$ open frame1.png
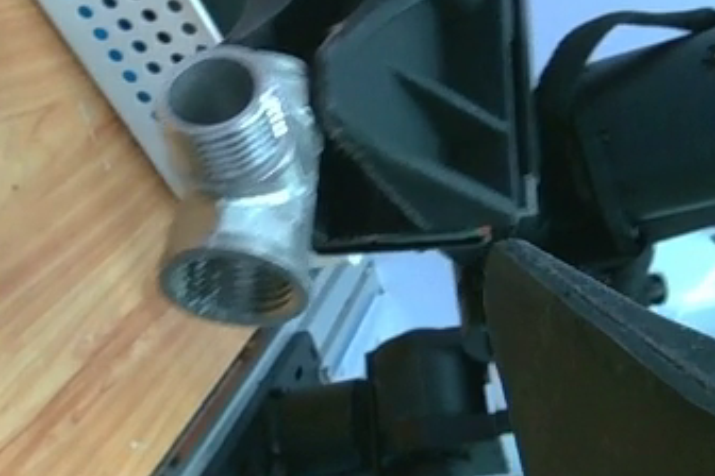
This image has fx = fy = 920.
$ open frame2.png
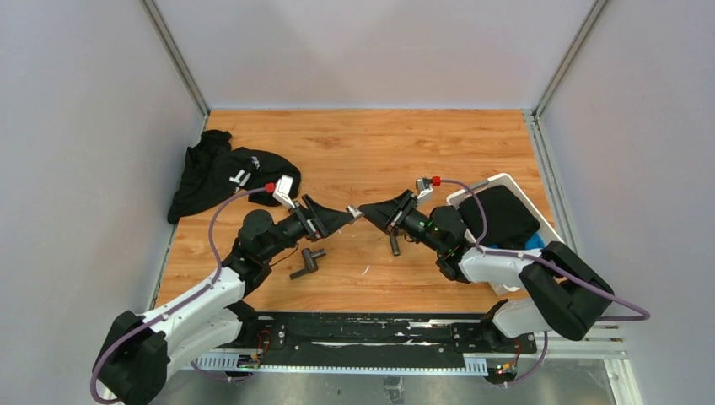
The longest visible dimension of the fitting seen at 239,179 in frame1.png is 5 cm.
